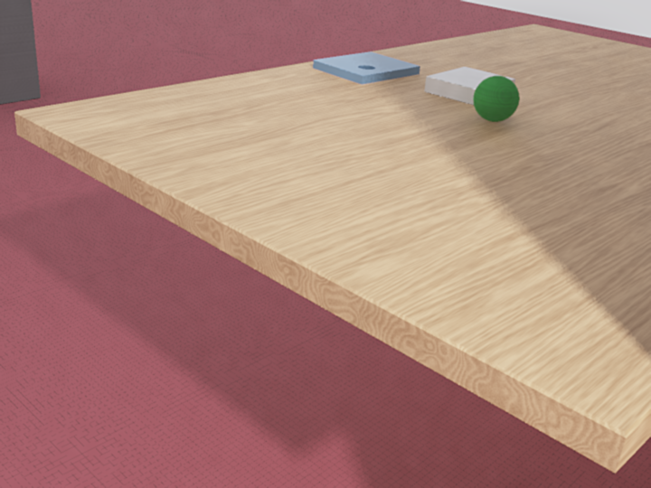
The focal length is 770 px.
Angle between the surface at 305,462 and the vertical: 90 deg
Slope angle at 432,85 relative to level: 90 deg
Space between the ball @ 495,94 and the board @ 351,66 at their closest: 0.181 m
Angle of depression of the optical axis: 26 deg
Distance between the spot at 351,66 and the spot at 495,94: 0.271 m
